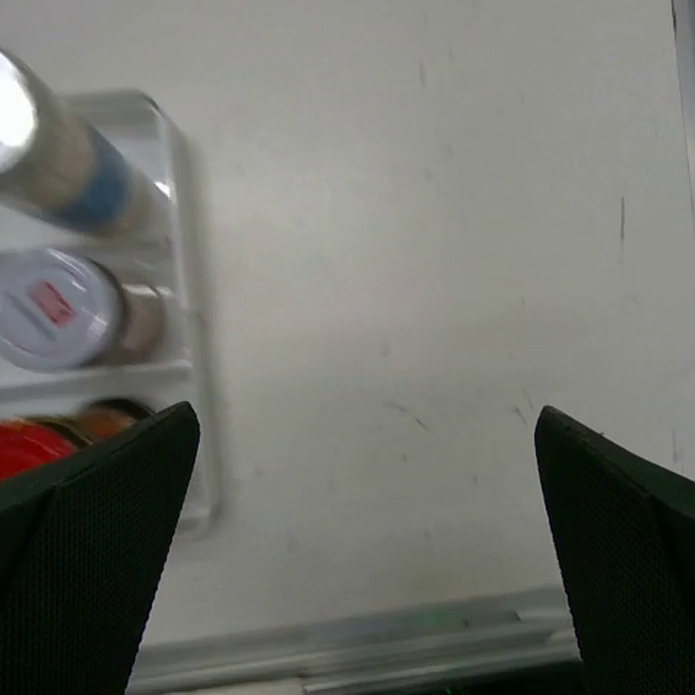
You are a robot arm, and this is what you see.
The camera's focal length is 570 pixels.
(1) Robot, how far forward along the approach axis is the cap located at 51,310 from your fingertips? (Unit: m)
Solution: 0.107 meters
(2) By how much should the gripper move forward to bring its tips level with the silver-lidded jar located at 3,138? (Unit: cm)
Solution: 12.2 centimeters
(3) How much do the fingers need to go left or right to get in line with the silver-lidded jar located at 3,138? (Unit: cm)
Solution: left: 14.5 centimeters
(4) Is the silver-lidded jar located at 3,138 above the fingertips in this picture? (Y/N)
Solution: Y
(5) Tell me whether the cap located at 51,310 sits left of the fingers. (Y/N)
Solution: Y
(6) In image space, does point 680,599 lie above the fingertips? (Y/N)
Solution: N
